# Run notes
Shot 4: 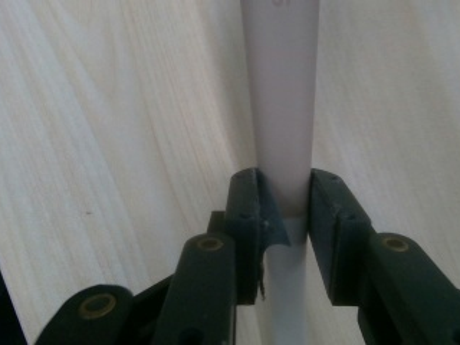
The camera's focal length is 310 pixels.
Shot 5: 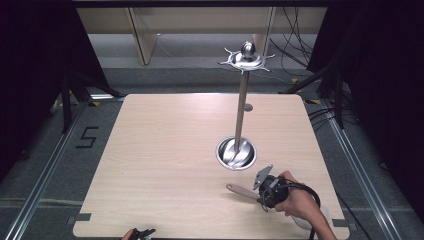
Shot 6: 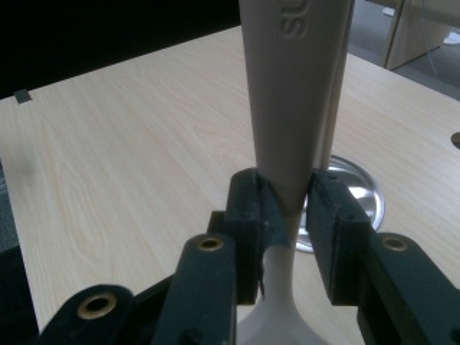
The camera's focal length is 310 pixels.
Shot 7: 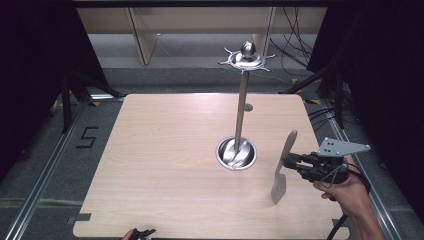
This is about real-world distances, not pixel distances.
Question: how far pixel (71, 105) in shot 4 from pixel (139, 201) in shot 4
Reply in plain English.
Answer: That's roughly 47mm.

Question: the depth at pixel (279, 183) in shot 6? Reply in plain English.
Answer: Depth: 92mm.

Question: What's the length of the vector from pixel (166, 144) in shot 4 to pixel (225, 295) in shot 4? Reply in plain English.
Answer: 82mm or so.

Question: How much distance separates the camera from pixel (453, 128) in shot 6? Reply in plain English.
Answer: Close to 416mm.

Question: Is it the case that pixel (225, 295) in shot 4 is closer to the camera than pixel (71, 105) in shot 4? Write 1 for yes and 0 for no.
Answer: 1

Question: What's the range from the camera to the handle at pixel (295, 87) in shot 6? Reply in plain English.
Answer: The camera is 69mm from the handle at pixel (295, 87) in shot 6.

